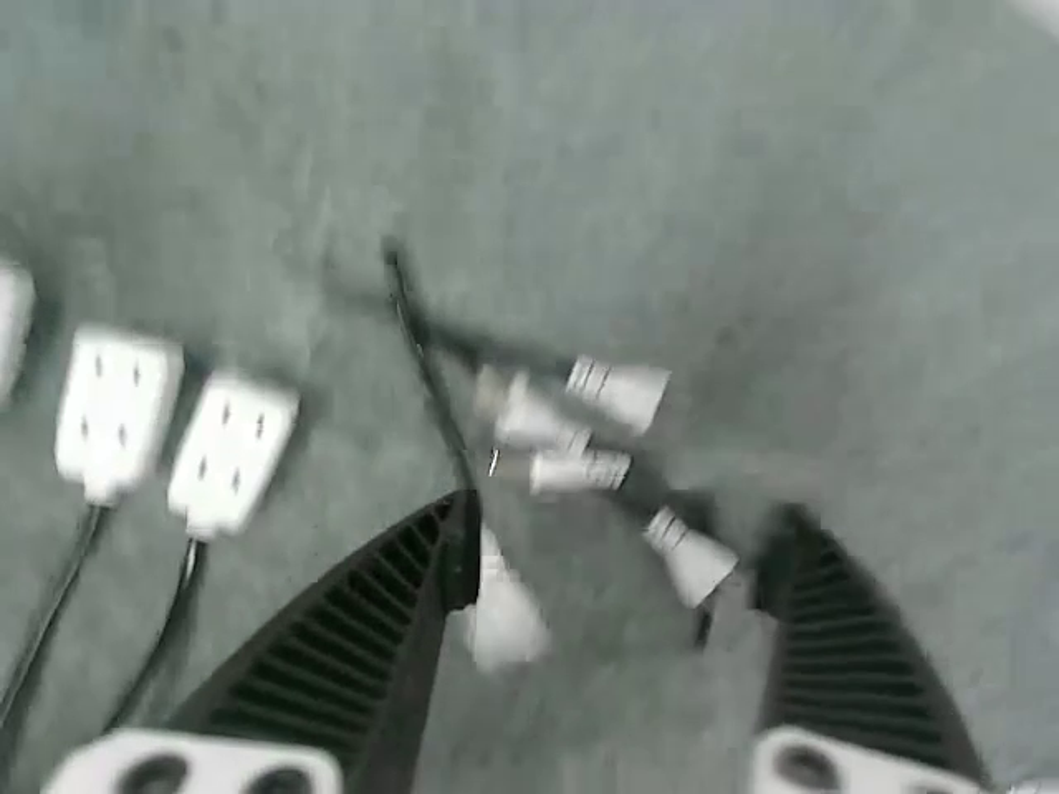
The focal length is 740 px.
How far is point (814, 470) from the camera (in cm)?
33.4
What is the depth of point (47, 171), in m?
0.268
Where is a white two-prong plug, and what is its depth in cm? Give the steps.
Position in the image: (505, 632)
Edges: (458, 618), (523, 586)
Size in pixels = sqrt((523 - 458)^2 + (618 - 586)^2) = 72 px
Real size: about 2.9 cm
Distance = focal length * real size / size in pixels = 740 * 2.9 / 72 = 29.8 cm
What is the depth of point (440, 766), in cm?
29.4
